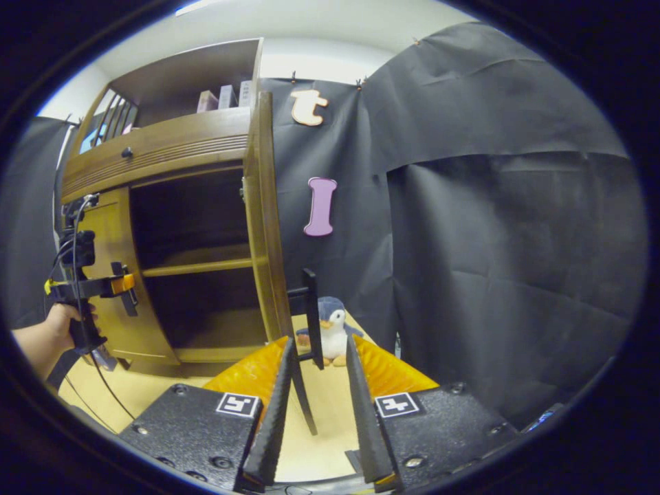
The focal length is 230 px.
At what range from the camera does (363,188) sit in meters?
1.06

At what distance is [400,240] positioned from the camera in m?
0.94

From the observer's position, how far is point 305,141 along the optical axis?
0.96 m

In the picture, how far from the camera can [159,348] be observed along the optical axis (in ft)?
1.27

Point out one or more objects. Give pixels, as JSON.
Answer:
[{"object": "light wooden floor", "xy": [153, 392]}]

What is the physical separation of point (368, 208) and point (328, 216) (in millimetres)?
209

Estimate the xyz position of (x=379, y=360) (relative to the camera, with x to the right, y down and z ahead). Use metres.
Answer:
(0.028, 0.070, 0.104)

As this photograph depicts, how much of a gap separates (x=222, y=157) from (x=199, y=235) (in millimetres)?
369

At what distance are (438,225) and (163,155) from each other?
2.490ft

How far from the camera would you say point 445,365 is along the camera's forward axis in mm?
623

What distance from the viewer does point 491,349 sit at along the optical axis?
45.9cm

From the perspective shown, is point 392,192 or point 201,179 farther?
point 392,192

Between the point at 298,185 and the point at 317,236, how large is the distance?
0.965ft

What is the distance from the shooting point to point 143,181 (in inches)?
11.80

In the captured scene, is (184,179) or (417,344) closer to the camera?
(184,179)

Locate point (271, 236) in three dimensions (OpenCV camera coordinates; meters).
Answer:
(-0.040, -0.009, 0.147)

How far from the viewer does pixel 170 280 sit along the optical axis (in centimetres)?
63.1

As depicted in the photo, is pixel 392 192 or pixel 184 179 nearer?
pixel 184 179
